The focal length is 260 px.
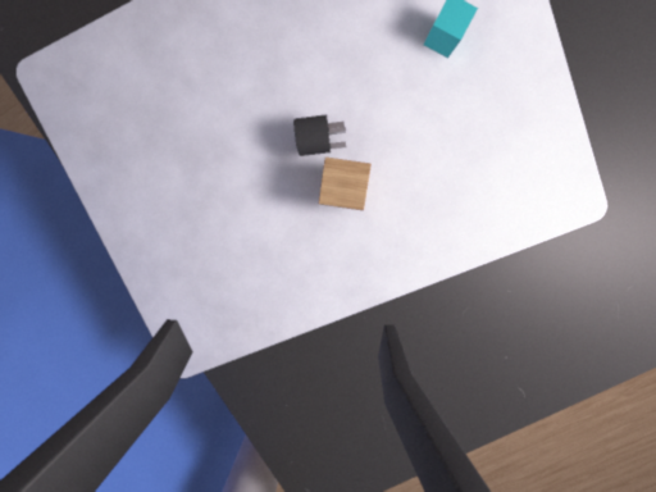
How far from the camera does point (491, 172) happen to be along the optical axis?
306mm

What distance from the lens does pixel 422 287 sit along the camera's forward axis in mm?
329

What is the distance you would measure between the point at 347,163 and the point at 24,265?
1.830ft

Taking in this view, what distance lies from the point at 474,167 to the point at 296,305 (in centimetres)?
27.4

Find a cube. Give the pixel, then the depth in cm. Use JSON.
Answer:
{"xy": [345, 183], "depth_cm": 26.8}

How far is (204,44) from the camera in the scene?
0.982ft

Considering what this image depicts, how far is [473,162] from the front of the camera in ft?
1.00

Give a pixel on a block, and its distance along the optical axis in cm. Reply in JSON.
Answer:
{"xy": [450, 26], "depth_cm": 25.9}

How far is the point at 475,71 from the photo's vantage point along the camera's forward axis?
0.959 ft

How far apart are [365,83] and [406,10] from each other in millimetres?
86

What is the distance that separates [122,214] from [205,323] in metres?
0.17

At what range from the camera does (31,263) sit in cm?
44.0

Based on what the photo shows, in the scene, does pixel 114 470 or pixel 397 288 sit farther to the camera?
pixel 114 470

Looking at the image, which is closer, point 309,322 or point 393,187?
point 393,187

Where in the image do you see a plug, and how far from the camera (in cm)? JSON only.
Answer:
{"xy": [317, 135], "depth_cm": 27.3}

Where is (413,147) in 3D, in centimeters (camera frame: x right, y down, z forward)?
(10.0, -11.5, 30.6)

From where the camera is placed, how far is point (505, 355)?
1.106ft

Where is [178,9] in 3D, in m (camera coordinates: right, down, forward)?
(-0.169, -0.268, 0.295)

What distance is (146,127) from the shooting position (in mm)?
314

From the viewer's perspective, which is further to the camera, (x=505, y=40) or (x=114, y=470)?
(x=114, y=470)
